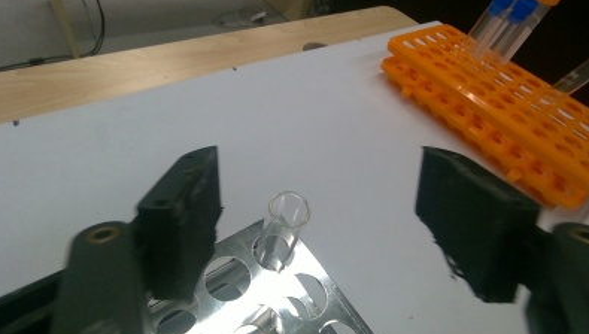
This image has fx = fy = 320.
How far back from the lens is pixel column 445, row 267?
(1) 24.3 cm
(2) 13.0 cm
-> 1
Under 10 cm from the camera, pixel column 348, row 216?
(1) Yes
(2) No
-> 2
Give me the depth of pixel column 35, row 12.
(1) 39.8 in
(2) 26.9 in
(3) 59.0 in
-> 3
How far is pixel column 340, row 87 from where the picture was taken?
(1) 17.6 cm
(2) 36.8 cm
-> 2
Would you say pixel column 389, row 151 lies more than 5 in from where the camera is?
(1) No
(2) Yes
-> 2
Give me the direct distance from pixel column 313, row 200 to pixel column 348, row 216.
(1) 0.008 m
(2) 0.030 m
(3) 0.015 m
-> 2
